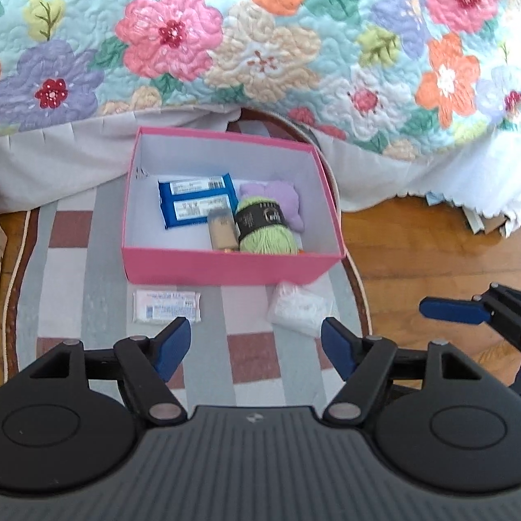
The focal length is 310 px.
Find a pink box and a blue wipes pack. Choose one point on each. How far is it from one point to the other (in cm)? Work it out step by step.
Pink box: at (173, 257), depth ≈ 33.6 cm
Blue wipes pack: at (187, 201), depth ≈ 46.6 cm
Offset in the image plane ≈ 8.6 cm
Depth offset = 46.6 - 33.6 = 13.0 cm
Distance = sqrt(offset in the image plane^2 + depth offset^2) = sqrt(8.6^2 + 13.0^2) = 15.6 cm
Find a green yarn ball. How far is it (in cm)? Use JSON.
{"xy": [266, 240], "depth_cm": 41.1}
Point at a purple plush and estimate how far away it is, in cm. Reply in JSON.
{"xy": [280, 190], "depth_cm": 50.4}
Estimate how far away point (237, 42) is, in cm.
32.3
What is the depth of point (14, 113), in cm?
27.8
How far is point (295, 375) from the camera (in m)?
0.404
